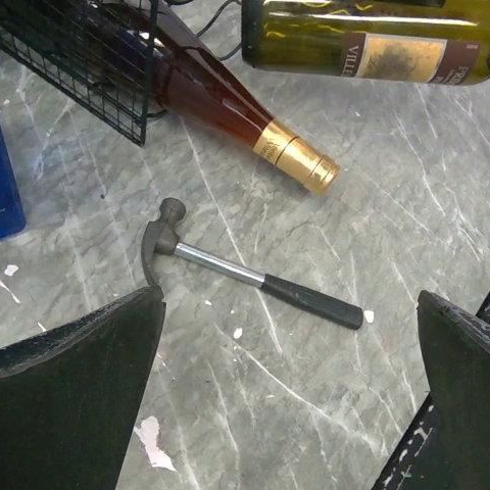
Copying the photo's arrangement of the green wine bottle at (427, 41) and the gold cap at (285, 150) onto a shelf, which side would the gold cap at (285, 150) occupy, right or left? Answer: left
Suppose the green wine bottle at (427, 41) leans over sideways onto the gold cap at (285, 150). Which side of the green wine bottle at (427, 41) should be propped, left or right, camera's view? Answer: left
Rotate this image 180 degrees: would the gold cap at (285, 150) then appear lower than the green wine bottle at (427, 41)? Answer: no
